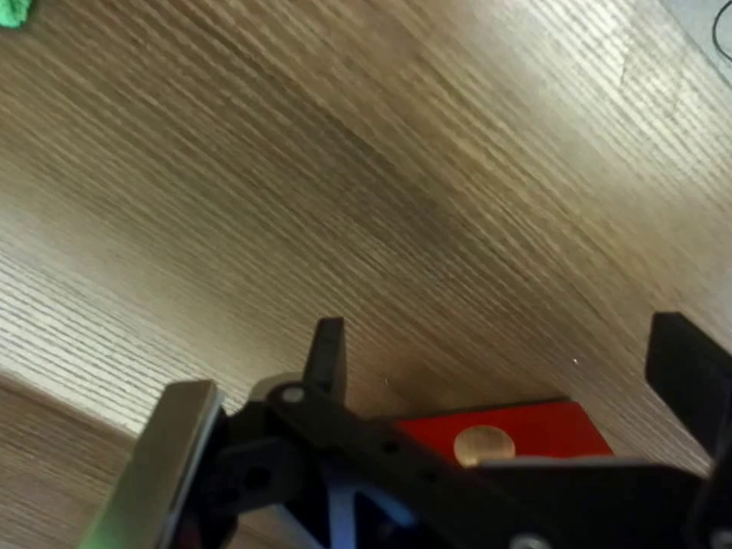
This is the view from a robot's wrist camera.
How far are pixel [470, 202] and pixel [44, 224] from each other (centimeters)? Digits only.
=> 17.0
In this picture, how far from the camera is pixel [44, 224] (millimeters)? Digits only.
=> 232
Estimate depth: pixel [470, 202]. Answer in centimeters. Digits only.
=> 23.0
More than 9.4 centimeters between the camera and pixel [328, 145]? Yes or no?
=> yes
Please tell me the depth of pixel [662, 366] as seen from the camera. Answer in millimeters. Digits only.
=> 148
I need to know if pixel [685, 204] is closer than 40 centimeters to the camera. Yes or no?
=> yes
